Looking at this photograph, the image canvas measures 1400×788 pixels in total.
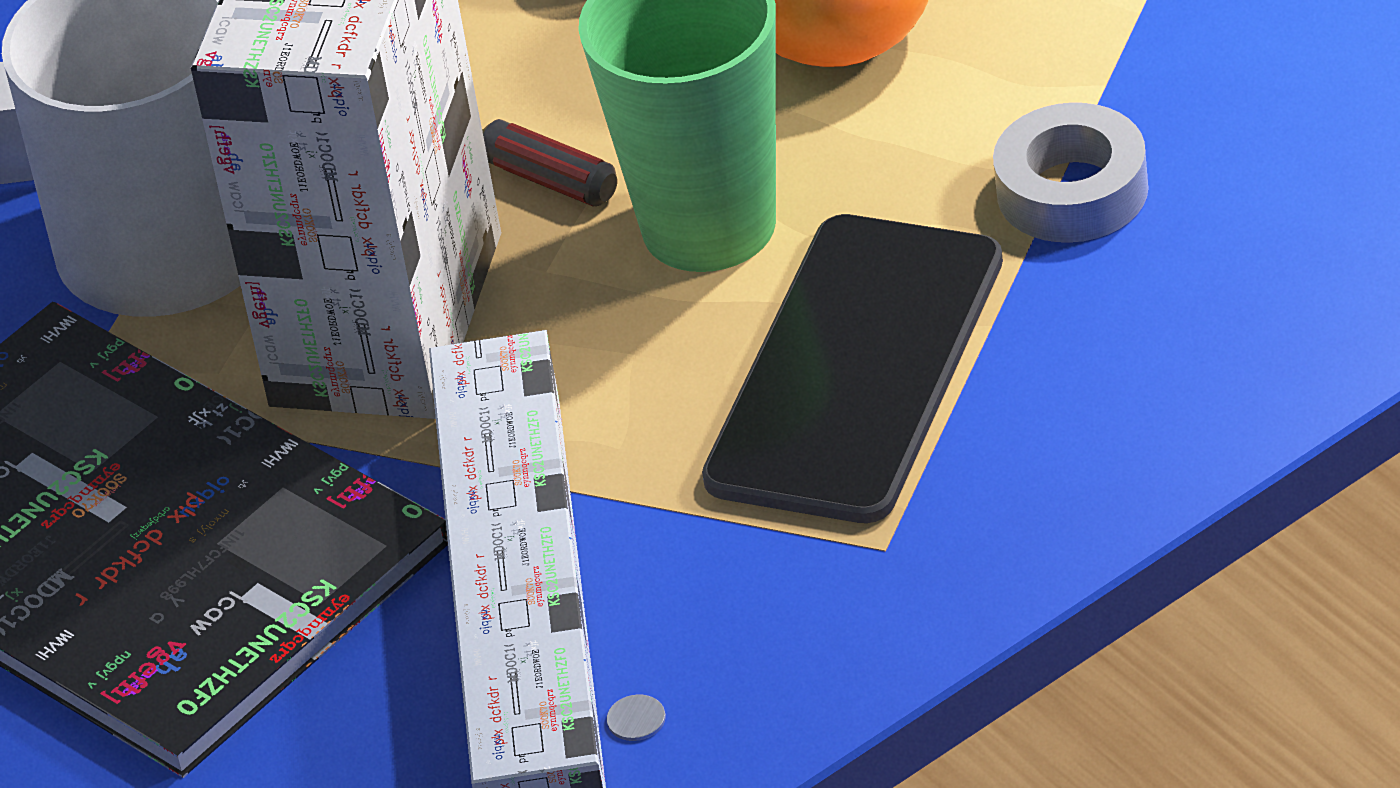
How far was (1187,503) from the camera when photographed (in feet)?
6.845

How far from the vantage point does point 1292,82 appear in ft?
7.348

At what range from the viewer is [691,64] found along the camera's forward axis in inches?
86.60

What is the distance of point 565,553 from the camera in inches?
80.79

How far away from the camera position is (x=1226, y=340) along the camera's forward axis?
2.143m

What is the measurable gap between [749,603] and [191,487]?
213mm

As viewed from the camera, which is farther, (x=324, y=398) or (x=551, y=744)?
(x=324, y=398)

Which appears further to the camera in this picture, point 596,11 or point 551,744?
point 596,11

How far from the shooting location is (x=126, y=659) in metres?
2.075

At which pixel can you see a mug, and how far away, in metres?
(121, 150), 2.160 metres

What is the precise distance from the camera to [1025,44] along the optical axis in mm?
2272

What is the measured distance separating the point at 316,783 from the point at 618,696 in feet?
0.357

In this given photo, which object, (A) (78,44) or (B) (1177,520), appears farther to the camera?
(A) (78,44)

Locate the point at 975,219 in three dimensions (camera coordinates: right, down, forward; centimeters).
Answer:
(10.3, -6.5, 220.4)

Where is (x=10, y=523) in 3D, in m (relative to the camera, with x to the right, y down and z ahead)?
(-0.249, 0.047, 2.131)

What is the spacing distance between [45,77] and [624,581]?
31.3 centimetres

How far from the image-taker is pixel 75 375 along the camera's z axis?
2183 millimetres

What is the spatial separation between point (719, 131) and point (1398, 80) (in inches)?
10.75
